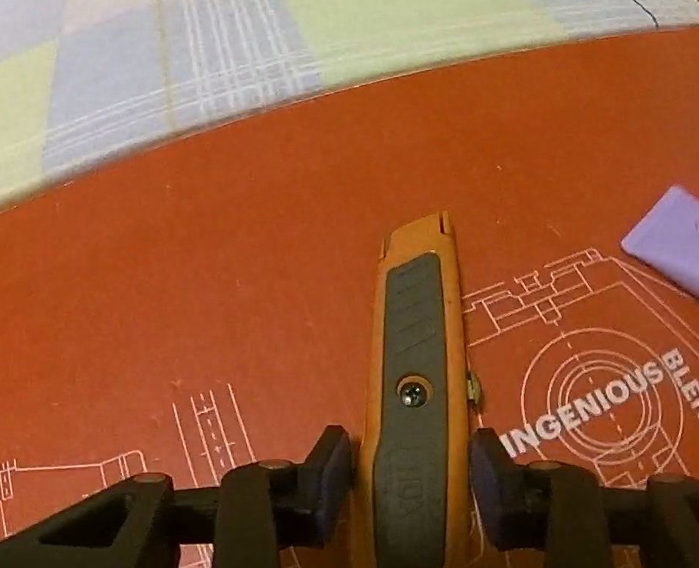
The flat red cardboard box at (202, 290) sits 21.3 cm from the camera.
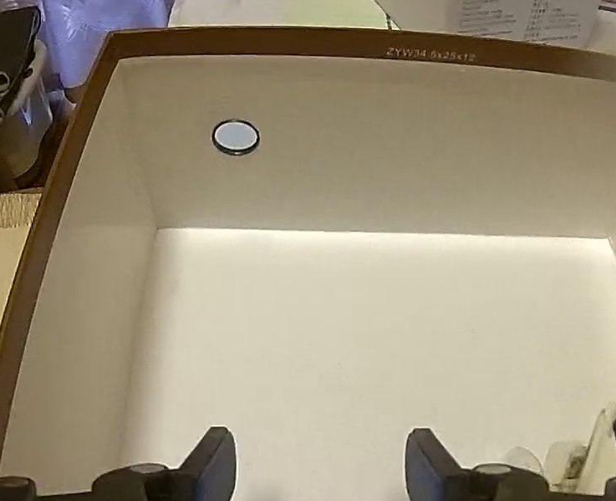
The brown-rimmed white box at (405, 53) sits 22.6 cm from the camera.
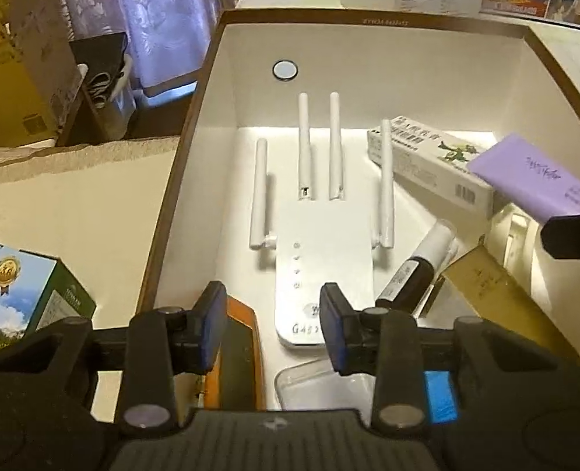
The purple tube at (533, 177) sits 18.3 cm from the camera.
